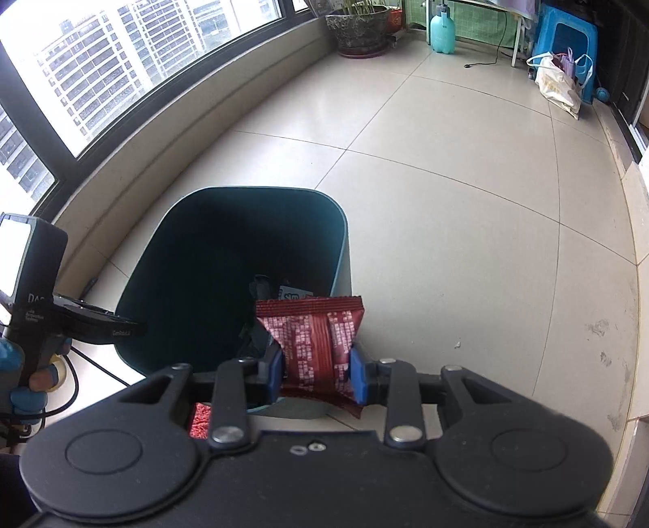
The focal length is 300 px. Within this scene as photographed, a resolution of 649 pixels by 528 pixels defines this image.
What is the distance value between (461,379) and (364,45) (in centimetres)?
148.3

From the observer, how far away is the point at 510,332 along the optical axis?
1.547ft

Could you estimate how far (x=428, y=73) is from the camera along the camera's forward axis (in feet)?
3.171

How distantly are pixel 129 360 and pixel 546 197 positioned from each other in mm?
893

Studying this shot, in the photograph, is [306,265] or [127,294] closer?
[127,294]

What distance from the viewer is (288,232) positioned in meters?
0.375

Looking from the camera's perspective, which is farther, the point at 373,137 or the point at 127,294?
the point at 373,137

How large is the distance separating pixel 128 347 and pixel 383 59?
1419 millimetres

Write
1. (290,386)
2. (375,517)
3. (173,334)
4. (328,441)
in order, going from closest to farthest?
(375,517) → (328,441) → (290,386) → (173,334)

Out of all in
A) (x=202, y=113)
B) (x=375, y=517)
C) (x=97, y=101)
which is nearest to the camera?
(x=375, y=517)

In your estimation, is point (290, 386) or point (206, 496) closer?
point (206, 496)

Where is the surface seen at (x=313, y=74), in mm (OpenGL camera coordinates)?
(-22, 855, -1075)

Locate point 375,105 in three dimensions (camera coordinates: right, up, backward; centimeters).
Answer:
(18.6, 56.9, -87.6)

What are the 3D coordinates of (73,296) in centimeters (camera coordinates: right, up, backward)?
(-69.8, -5.2, -65.7)

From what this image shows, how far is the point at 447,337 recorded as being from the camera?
49.1 cm

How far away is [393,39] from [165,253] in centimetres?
150.4

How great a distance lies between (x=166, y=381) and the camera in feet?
0.268

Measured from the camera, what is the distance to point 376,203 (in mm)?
664

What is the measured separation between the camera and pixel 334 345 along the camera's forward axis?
0.411ft

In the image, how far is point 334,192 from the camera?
2.294 feet

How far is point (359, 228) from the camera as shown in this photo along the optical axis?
63.7 centimetres

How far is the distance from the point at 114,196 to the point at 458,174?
0.920 m

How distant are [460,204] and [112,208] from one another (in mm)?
907
